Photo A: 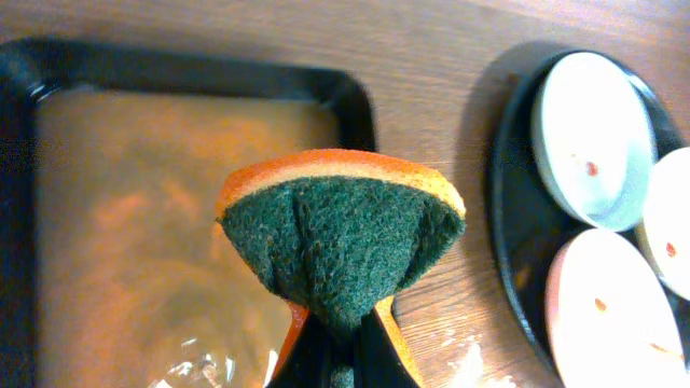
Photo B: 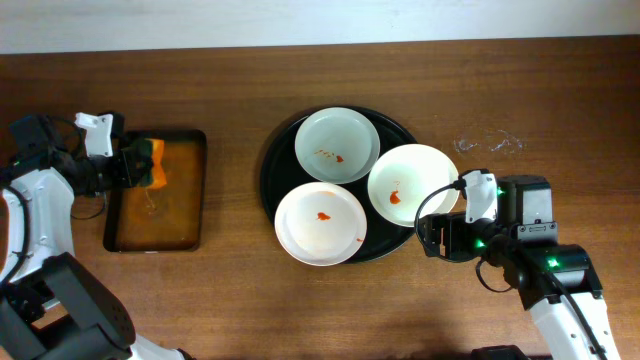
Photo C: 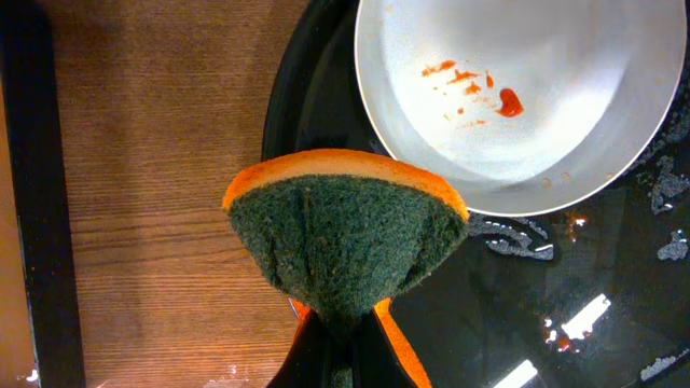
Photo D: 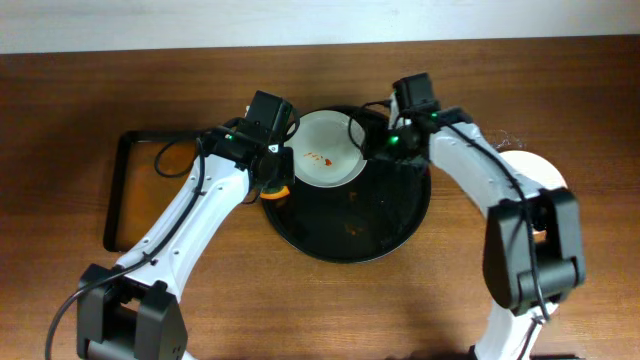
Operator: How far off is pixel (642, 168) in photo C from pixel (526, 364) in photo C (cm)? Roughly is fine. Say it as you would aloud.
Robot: Fifteen centimetres
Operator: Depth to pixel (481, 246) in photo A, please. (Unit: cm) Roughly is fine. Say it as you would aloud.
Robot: Thirty centimetres
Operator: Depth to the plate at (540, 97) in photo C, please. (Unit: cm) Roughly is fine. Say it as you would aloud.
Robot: Twenty-one centimetres
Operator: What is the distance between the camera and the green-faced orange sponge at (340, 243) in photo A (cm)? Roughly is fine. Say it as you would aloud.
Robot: Seven centimetres
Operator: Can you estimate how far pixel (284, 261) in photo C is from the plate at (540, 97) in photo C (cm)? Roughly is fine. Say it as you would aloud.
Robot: Twenty centimetres
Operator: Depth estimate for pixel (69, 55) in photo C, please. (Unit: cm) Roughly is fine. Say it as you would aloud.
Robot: Twenty centimetres
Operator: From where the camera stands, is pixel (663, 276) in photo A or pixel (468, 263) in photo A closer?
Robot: Pixel (468, 263) in photo A
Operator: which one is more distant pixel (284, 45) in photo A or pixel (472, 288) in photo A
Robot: Pixel (472, 288) in photo A
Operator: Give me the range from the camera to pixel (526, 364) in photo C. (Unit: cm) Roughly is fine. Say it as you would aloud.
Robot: Twenty-four centimetres
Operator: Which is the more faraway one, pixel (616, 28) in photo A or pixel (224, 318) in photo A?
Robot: Pixel (616, 28) in photo A
